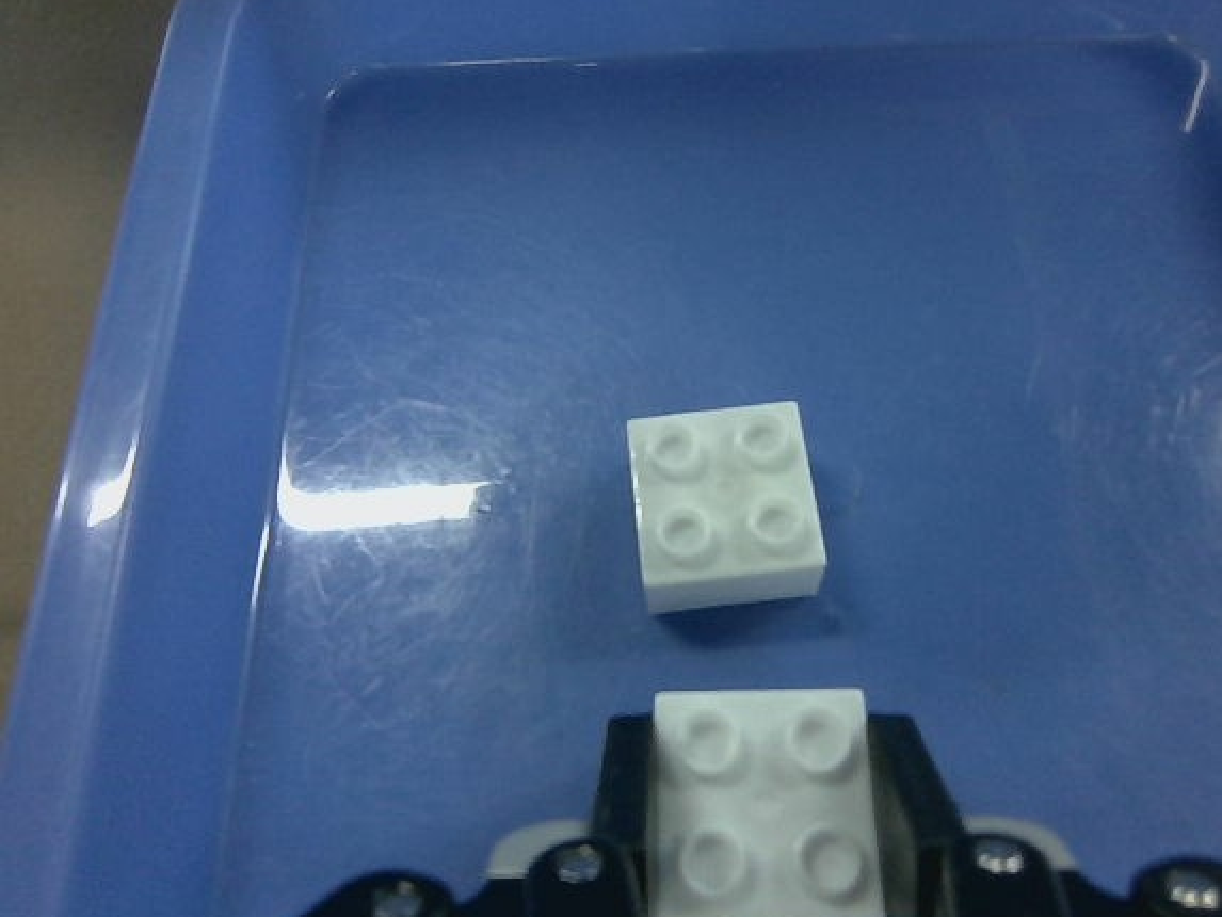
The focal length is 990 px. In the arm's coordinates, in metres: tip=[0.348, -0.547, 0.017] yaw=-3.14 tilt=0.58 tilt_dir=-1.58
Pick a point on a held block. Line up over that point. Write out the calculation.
Held block: at (766, 807)
Spot straight below the gripper: (762, 784)
Error right in the image ~ 0.000 m
Error up in the image ~ -0.005 m
Image right, in the arm's axes = (cos(yaw), sin(yaw)) = (cos(-3.14), sin(-3.14)) = (-1.000, -0.002)
Image up, in the arm's axes = (-sin(yaw), cos(yaw)) = (0.002, -1.000)
Move = error right * image right + error up * image up = 0.000 * (-1.000, -0.002) + (-0.005) * (0.002, -1.000) = (0.000, 0.005) m
Target = tip + move = (0.348, -0.547) + (0.000, 0.005) = (0.348, -0.542) m
Distance to move = sqrt(0.000**2 + 0.005**2) = 0.005 m
Already lined up (within 0.02 m)? 0.005 < 0.02, so yes
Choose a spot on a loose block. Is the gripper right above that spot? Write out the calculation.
Loose block: at (726, 508)
Spot straight below the gripper: (762, 784)
Error right in the image ~ -0.005 m
Error up in the image ~ 0.044 m
Image right, in the arm's axes = (cos(yaw), sin(yaw)) = (cos(-3.14), sin(-3.14)) = (-1.000, -0.002)
Image up, in the arm's axes = (-sin(yaw), cos(yaw)) = (0.002, -1.000)
Move = error right * image right + error up * image up = -0.005 * (-1.000, -0.002) + 0.044 * (0.002, -1.000) = (0.005, -0.044) m
Target = tip + move = (0.348, -0.547) + (0.005, -0.044) = (0.353, -0.591) m
Distance to move = sqrt(0.005**2 + (-0.044)**2) = 0.044 m
Lined up (within 0.02 m)? 0.044 >= 0.02, so no
